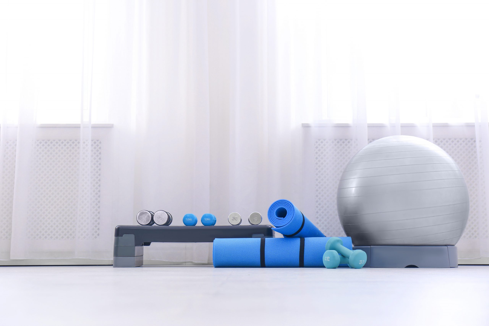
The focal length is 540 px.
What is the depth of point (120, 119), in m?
3.084
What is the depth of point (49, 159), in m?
3.096
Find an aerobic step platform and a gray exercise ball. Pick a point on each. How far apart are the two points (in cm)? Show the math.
Aerobic step platform: at (173, 233), depth ≈ 259.1 cm
Gray exercise ball: at (402, 194), depth ≈ 240.4 cm
Offset in the image plane ≈ 106.4 cm
Depth offset = 259.1 - 240.4 = 18.7 cm
Total distance = sqrt(offset in the image plane^2 + depth offset^2) = sqrt(106.4^2 + 18.7^2) = 108.0 cm
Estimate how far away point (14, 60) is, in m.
3.118
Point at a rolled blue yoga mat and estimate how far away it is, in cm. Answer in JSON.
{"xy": [272, 251], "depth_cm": 239.0}
